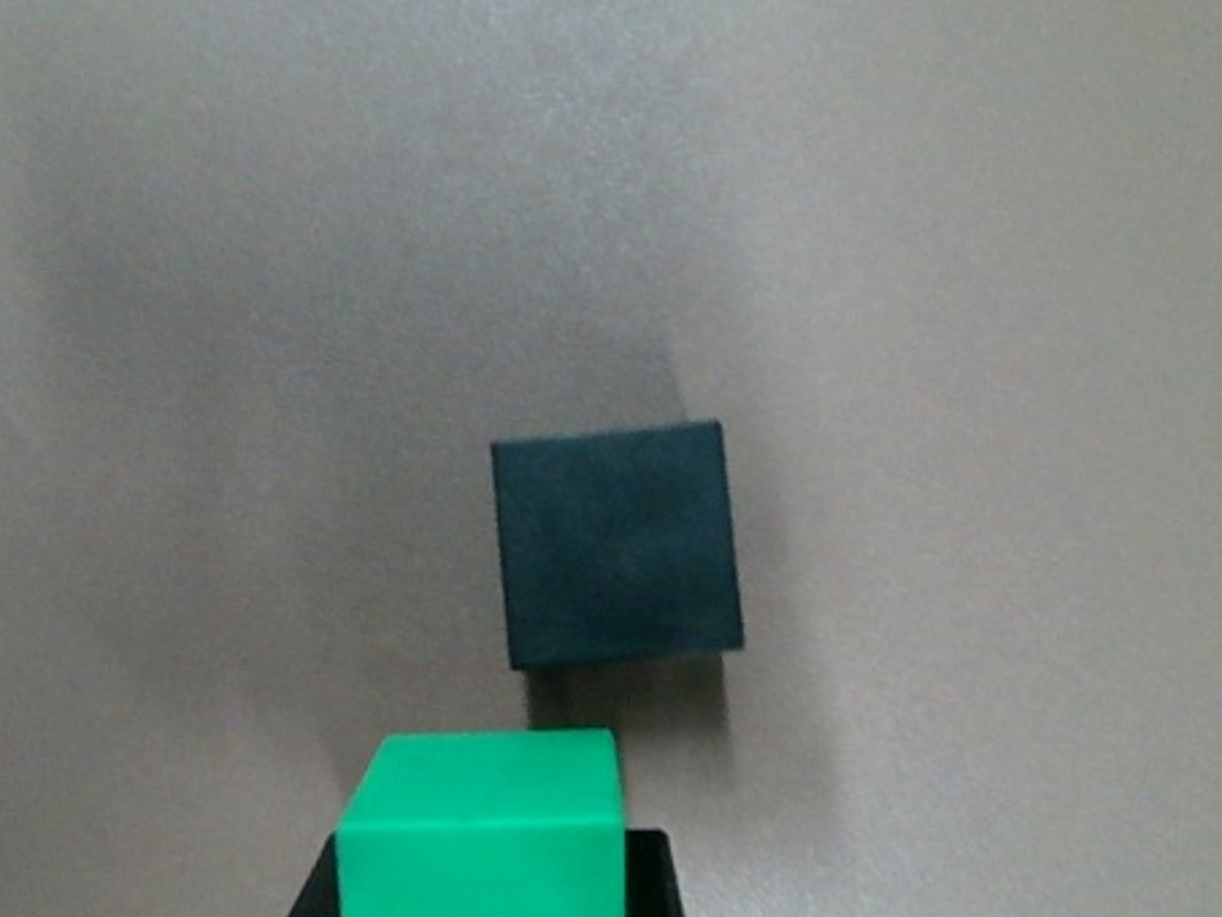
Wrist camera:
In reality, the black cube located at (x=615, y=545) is 3.3 centimetres wide.
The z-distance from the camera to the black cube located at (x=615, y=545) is 15.0 centimetres.
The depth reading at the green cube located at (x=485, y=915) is 12.6 centimetres.
